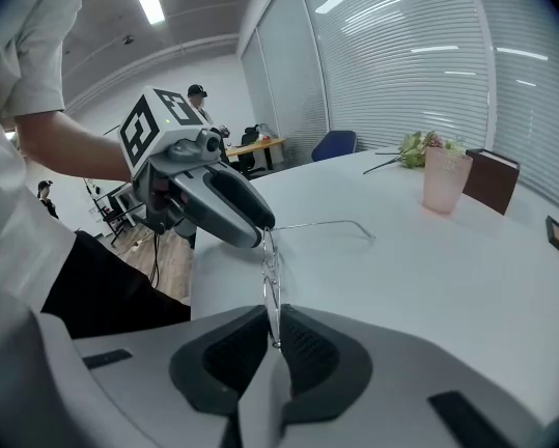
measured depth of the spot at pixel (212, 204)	13.4 cm
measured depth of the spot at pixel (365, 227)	21.0 cm
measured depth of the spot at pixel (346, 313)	12.0 cm
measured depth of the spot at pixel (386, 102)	64.4 cm
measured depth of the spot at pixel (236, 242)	14.7 cm
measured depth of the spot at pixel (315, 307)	13.2 cm
